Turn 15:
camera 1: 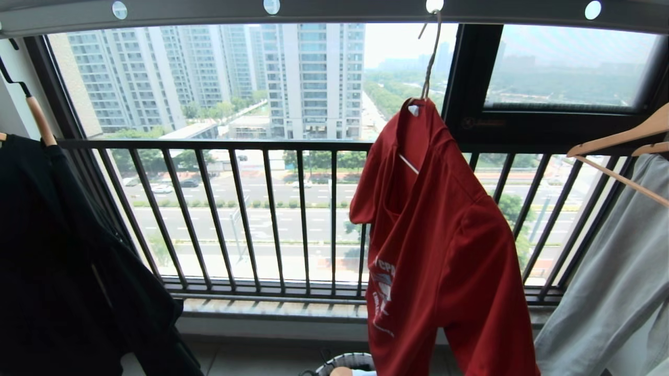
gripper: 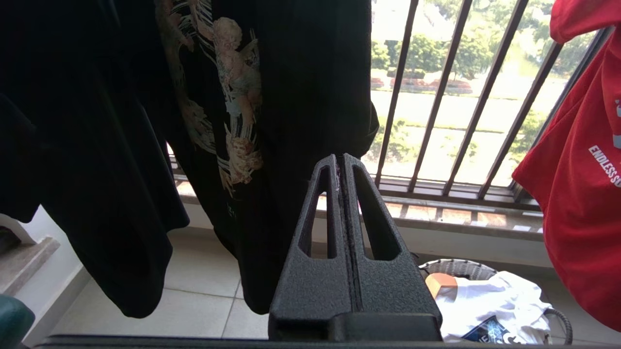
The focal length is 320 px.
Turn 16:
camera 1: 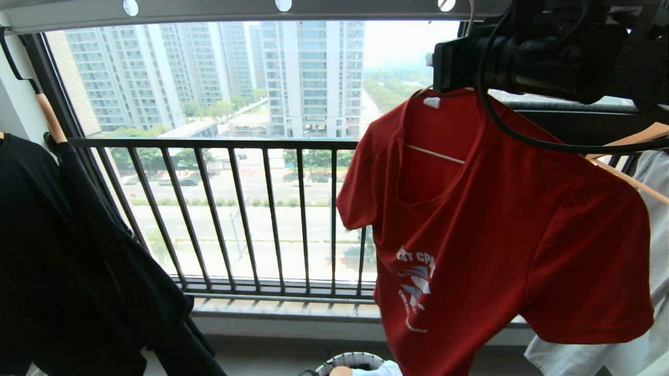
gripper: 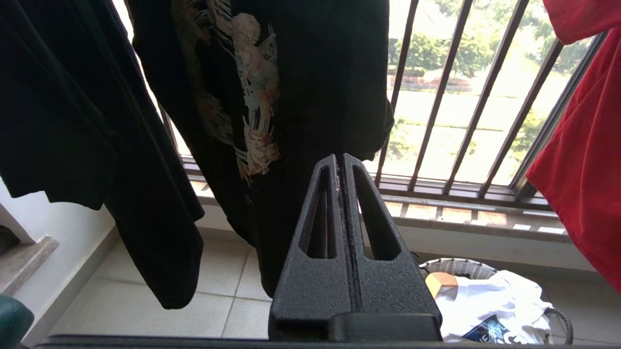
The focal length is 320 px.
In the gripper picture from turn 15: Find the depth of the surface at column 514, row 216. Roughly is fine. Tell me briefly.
About 1.2 m from the camera.
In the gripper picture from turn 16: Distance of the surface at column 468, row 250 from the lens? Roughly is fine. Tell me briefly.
Maybe 1.3 m.
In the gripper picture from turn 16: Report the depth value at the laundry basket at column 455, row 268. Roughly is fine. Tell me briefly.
Roughly 1.0 m.
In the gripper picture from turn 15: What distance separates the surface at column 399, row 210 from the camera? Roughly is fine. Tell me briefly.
Approximately 1.2 m.
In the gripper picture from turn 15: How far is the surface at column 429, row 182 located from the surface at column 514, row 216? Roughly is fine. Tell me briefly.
Approximately 0.3 m.
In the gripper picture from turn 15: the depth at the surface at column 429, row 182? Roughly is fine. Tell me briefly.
1.2 m from the camera.
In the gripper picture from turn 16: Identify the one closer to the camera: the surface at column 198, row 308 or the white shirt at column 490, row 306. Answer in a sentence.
I'd say the white shirt at column 490, row 306.
